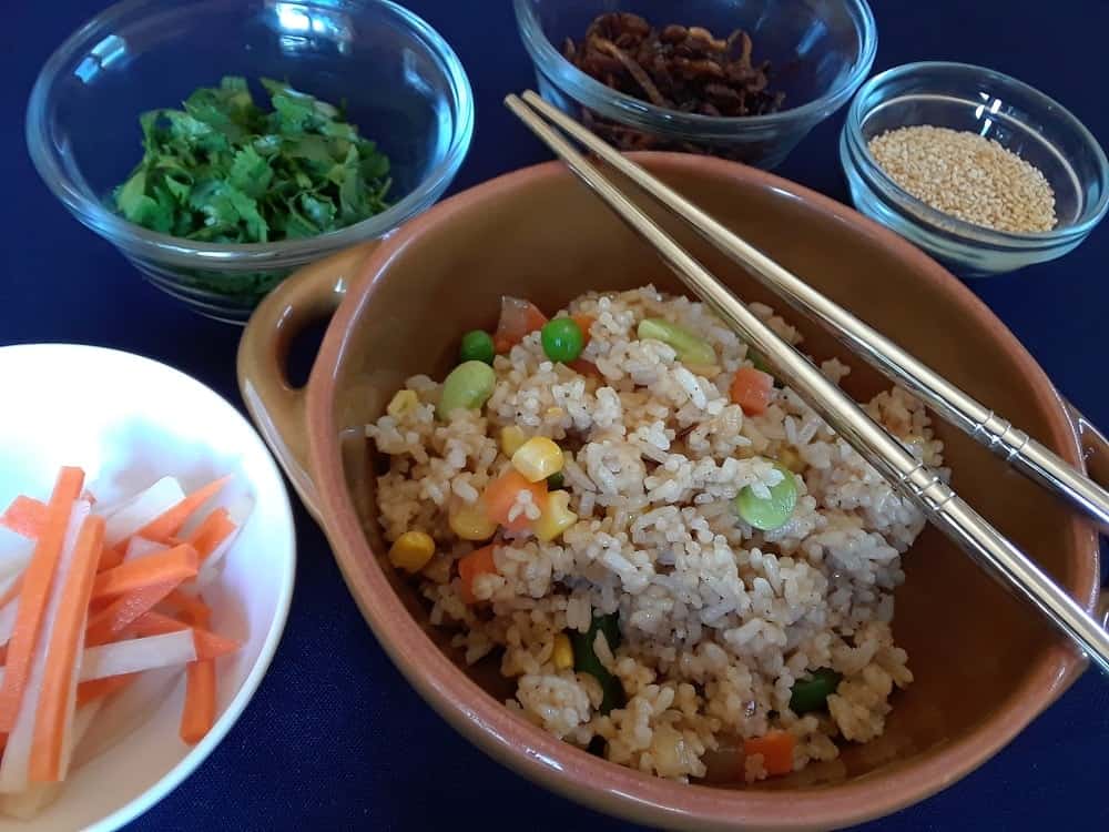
1. i need the depth for the fried rice
26.9 centimetres
2. i need the depth for the point at [704, 575]
26.5 centimetres
3. i need the depth for the point at [408, 134]
35.5 centimetres
4. i need the depth for the point at [116, 473]
28.8 centimetres
5. i need the depth for the point at [417, 89]
35.4 centimetres
6. Checking: how far is the point at [417, 89] from the fried rice at [669, 544]?
15.7 centimetres
7. Estimate the true distance between the point at [408, 134] and the point at [116, 473].
12.6 centimetres
